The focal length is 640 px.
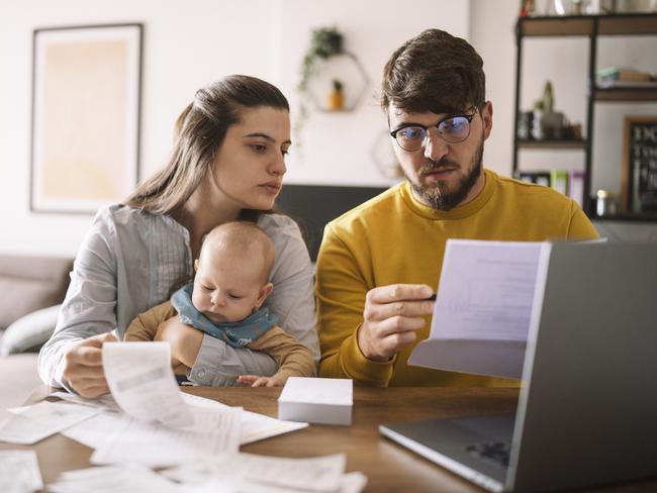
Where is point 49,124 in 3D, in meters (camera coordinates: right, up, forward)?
(-1.81, 0.79, 4.13)

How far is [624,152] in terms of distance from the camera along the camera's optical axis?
3.24 metres

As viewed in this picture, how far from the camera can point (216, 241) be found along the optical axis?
1.39m

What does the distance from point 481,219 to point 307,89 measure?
7.26ft

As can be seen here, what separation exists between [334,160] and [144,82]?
1.37 meters

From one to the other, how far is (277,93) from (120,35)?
2.83m

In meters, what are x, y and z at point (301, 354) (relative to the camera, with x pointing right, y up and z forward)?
(-0.06, -0.23, 1.37)

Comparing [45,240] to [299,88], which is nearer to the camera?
[299,88]

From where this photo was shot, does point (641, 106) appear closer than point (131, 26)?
Yes

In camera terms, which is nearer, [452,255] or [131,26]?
[452,255]

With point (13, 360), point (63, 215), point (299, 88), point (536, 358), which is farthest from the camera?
point (63, 215)

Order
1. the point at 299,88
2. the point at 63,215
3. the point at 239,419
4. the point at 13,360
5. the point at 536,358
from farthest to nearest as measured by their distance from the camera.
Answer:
1. the point at 63,215
2. the point at 299,88
3. the point at 13,360
4. the point at 239,419
5. the point at 536,358

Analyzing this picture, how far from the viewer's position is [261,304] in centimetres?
149

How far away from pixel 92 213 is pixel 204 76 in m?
1.14

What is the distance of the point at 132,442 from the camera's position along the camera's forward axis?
0.84m

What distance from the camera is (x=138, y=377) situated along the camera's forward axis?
34.4 inches

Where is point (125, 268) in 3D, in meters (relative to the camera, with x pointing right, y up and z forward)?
(-0.46, -0.05, 1.45)

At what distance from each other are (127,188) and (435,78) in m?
3.02

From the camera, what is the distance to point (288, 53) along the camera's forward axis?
3.53 meters

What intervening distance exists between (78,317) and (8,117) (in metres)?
3.46

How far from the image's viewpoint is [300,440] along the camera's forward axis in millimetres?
868

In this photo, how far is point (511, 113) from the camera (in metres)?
3.46

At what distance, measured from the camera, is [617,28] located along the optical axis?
308cm
